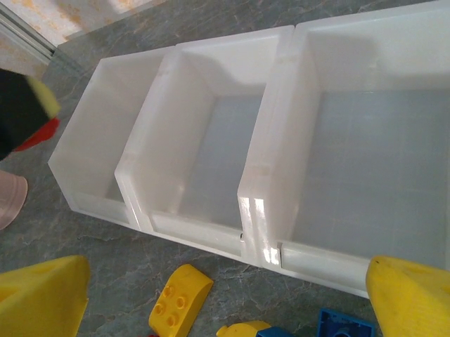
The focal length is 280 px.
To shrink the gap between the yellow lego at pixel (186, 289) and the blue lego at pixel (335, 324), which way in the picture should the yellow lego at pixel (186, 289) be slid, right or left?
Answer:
right
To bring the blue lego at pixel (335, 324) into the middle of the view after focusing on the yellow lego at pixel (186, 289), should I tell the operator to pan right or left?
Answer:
right
